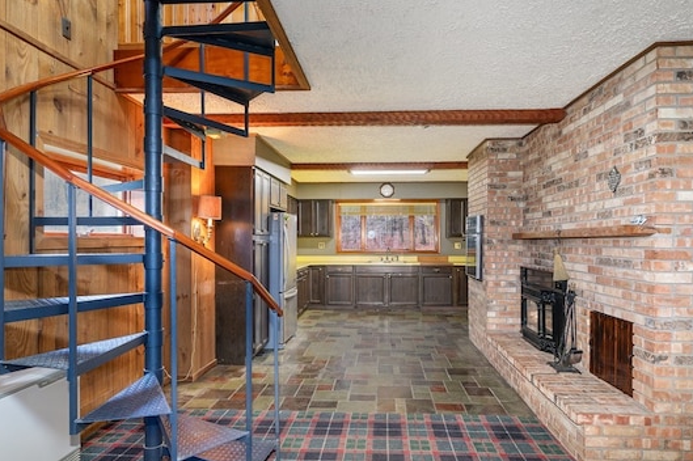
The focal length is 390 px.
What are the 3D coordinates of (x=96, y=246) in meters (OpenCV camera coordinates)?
(-1.79, 0.12, 2.89)

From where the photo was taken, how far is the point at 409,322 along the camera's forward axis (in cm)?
638

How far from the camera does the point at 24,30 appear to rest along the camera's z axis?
93.3 inches

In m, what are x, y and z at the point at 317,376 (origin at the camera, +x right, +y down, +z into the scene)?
(-0.29, 1.49, 3.96)

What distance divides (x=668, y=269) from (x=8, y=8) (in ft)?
13.3

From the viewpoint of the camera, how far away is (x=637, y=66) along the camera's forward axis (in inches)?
99.9

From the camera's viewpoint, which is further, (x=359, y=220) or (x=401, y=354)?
(x=359, y=220)

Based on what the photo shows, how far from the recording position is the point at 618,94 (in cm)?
273

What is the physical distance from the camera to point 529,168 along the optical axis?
4274 mm

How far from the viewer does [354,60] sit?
107 inches

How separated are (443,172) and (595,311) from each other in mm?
4279

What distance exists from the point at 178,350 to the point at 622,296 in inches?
151

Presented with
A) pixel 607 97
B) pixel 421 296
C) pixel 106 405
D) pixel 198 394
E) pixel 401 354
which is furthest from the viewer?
pixel 421 296

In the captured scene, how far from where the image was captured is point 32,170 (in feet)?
7.87

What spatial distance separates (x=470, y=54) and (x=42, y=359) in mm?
2974

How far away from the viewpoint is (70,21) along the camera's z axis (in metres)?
2.73

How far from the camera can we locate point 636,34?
89.5 inches

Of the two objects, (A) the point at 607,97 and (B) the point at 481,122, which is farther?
(B) the point at 481,122

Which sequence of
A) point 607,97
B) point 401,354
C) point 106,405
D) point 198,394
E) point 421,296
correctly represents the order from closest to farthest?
point 106,405
point 607,97
point 198,394
point 401,354
point 421,296

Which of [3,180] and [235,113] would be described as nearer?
[3,180]

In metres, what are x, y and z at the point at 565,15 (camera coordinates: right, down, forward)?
(1.17, -1.14, 2.10)

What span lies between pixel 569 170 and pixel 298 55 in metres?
2.48

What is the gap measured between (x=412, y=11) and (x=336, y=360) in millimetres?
3581
